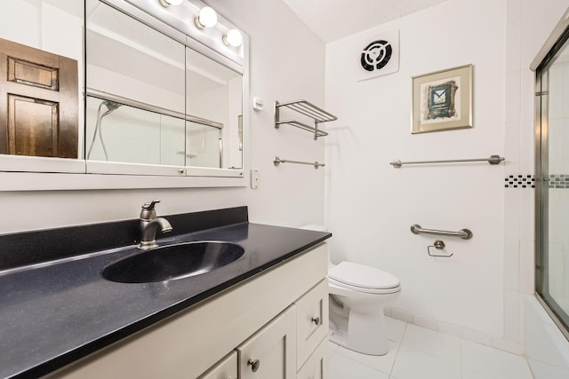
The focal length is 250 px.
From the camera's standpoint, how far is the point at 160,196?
1.02 m

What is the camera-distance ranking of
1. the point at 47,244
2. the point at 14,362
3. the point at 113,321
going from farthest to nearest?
the point at 47,244, the point at 113,321, the point at 14,362

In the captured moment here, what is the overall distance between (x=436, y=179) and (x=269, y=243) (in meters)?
1.41

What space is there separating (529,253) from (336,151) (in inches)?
55.1

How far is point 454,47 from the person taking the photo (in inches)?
66.4

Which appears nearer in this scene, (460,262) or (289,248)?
(289,248)

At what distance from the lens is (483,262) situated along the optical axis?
1.61m

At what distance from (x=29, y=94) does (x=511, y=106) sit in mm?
2234

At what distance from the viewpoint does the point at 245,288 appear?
66cm

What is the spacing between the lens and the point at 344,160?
2125 millimetres

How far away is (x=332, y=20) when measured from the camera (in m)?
1.88

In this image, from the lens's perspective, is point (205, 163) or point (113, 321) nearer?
point (113, 321)

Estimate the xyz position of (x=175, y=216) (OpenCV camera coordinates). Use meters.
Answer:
(-0.45, 0.11, 1.04)

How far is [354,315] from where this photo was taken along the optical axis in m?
1.58

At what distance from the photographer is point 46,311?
0.44m

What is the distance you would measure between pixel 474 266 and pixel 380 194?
75cm

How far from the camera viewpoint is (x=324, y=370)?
107 centimetres

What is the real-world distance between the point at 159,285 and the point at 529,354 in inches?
78.7

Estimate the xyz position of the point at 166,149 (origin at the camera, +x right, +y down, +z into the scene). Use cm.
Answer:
(-48, -16, 102)

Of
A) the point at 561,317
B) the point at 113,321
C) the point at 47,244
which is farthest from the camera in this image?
the point at 561,317

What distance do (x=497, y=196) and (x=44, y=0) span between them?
2268 mm

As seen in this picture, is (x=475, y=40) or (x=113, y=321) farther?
(x=475, y=40)

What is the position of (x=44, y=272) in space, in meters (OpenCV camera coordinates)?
(-0.61, 0.21, 0.64)
